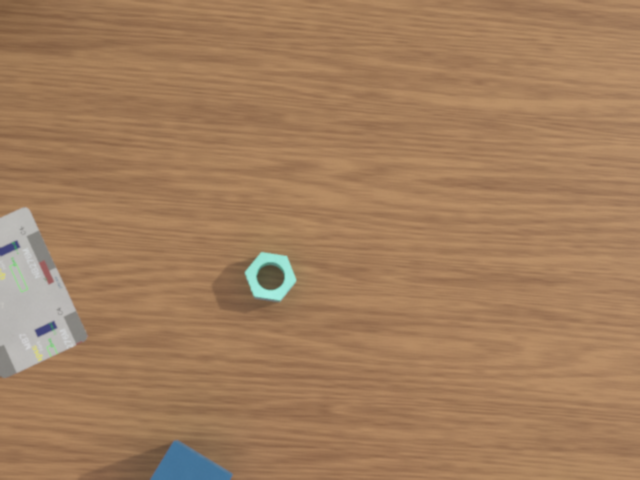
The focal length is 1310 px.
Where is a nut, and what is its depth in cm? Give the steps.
Position in the image: (277, 262)
Edges: (245, 273), (295, 281)
Apparent size = √((295 - 245)² + (281 - 273)²) = 51 px
True size ≈ 2.9 cm
Distance from the camera = focal length · true size / apparent size = 1310 · 2.9 / 51 = 74.5 cm
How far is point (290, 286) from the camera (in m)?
0.749
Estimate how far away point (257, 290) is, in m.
0.748
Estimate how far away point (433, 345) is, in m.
0.762
